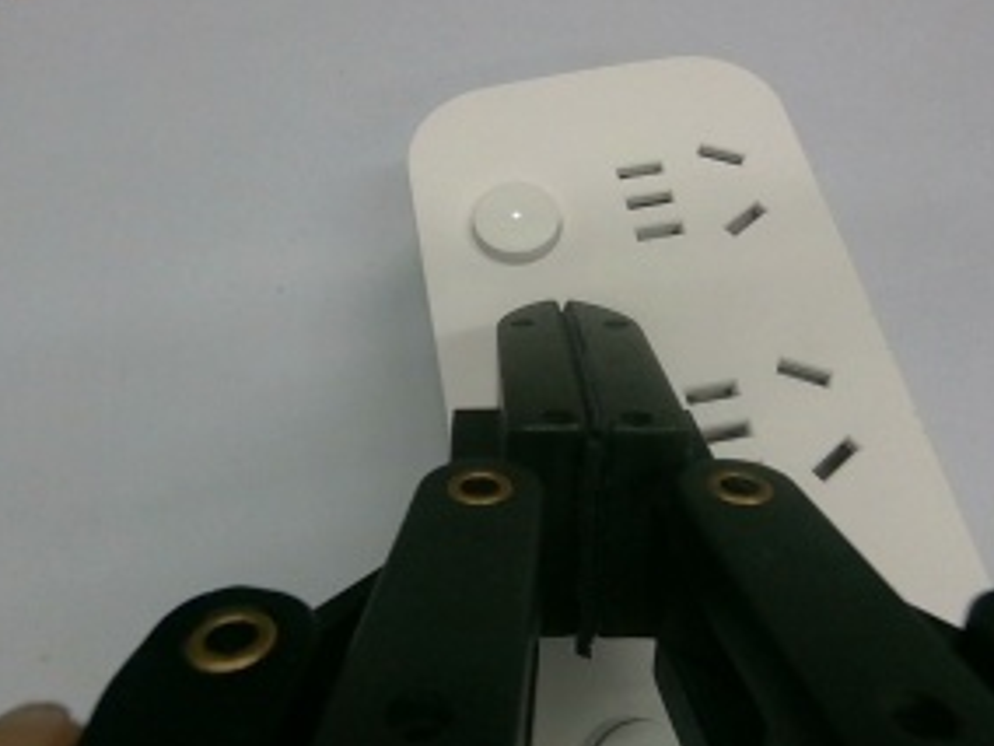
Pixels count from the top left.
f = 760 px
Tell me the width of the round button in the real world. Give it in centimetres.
1.4

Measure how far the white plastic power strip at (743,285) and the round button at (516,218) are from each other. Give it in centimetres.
3.8

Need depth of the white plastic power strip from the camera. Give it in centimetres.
12.0

